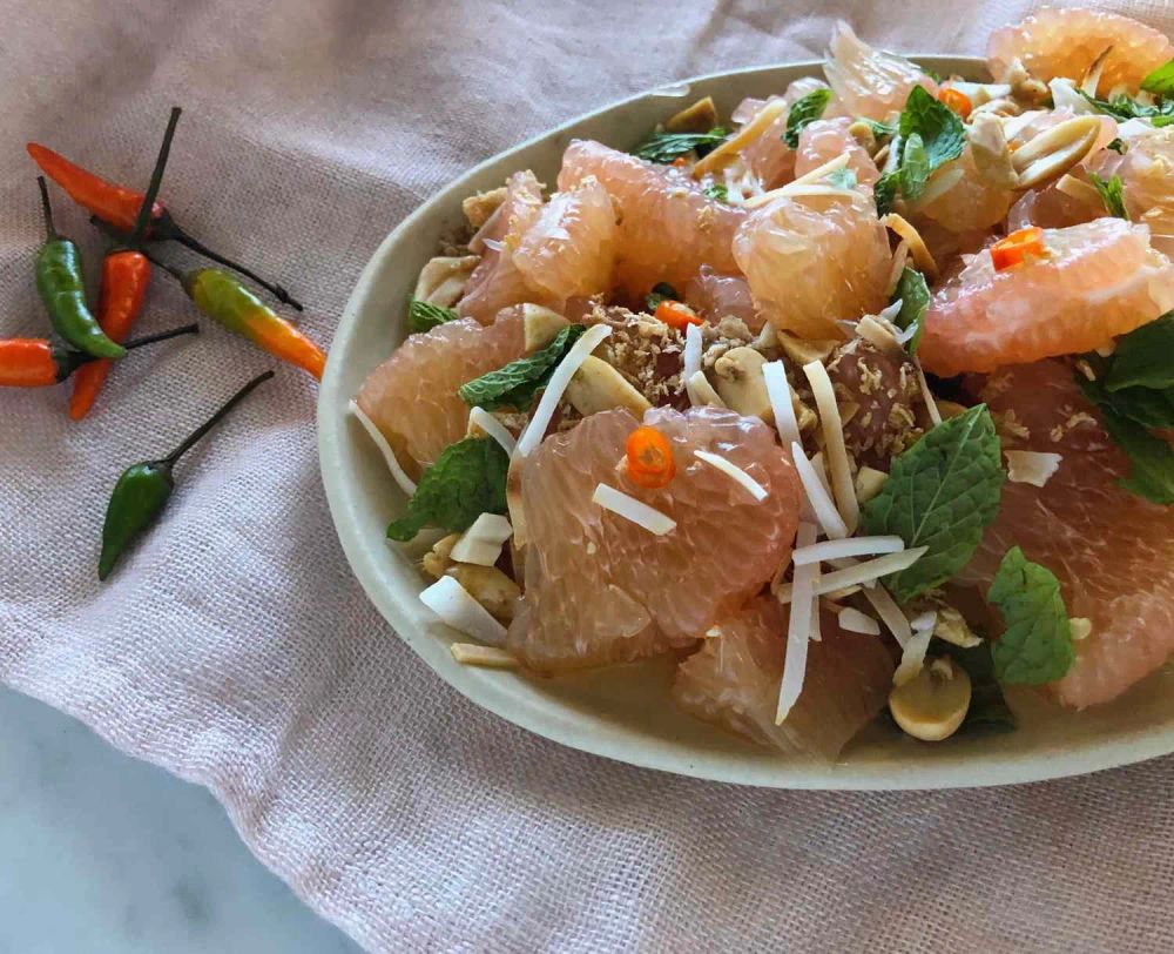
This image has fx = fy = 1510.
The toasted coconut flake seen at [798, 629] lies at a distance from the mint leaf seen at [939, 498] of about 34 mm.
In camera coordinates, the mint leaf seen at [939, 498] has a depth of 265 mm.
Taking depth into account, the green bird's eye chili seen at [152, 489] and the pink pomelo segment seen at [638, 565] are 129 mm apart.
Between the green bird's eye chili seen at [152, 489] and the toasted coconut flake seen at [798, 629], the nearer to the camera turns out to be the toasted coconut flake.
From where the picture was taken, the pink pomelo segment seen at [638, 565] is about 270 mm away.
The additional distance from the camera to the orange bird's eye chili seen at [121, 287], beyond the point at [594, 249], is 70 mm.
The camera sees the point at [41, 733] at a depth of 322 mm.
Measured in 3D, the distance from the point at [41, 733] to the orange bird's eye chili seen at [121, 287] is 113 mm.
